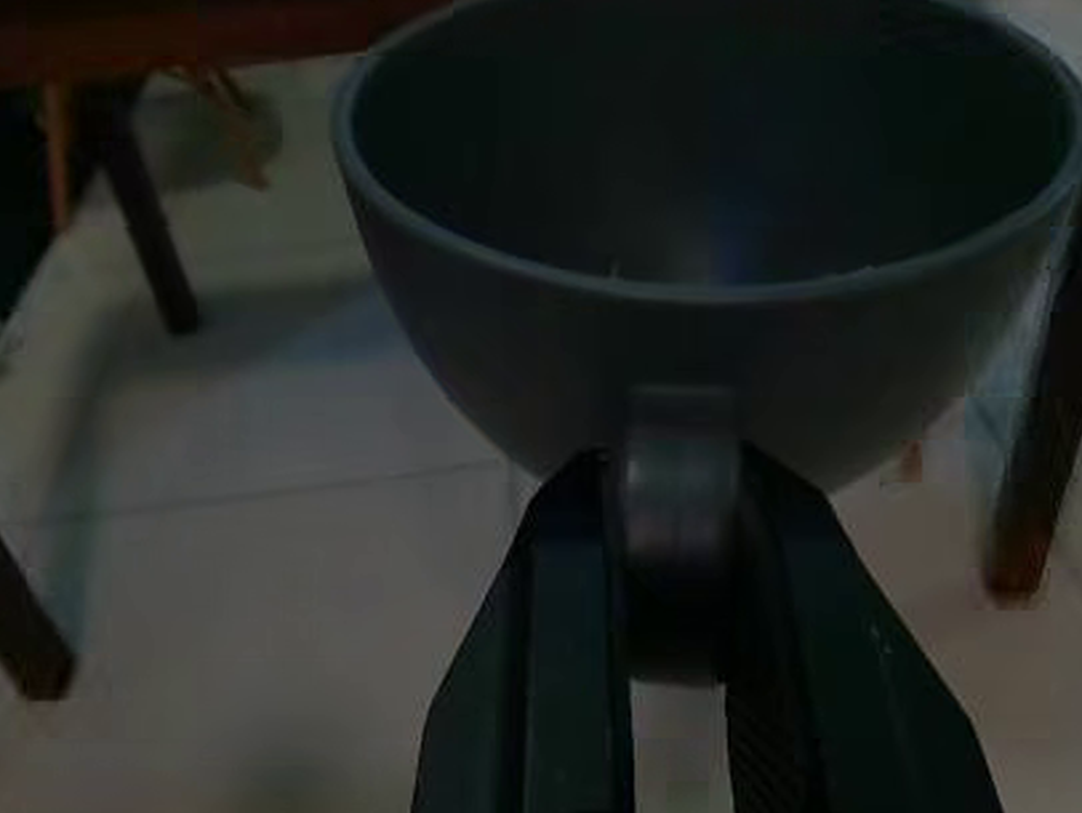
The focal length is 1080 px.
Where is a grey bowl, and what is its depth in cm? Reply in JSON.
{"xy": [710, 206], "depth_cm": 17.2}
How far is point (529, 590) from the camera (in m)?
0.081
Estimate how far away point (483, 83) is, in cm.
15.7
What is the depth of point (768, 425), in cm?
10.8
